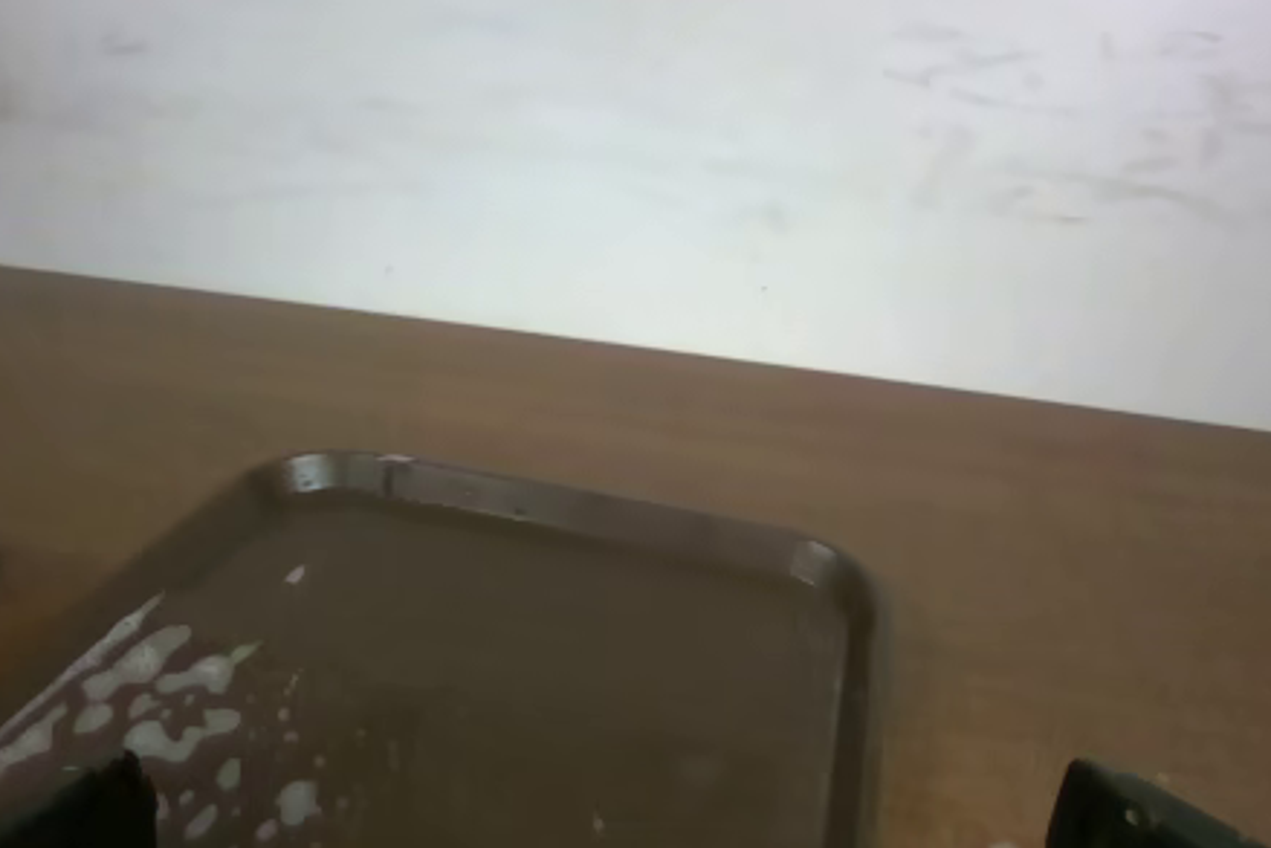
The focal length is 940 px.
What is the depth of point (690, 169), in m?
0.575
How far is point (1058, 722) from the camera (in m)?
0.341
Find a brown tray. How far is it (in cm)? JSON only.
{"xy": [484, 696], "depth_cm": 33.4}
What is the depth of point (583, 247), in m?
0.615
